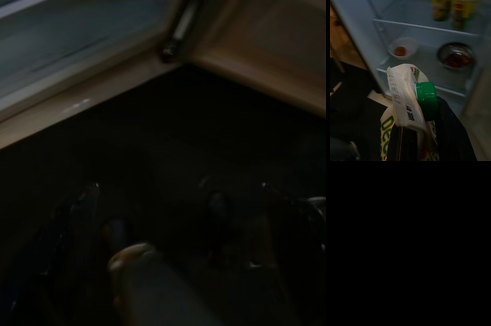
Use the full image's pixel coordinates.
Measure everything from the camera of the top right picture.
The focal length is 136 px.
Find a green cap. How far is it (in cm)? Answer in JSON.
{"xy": [426, 100], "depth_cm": 8.1}
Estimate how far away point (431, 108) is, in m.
0.082
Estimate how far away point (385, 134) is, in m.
0.115
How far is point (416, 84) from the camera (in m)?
0.090
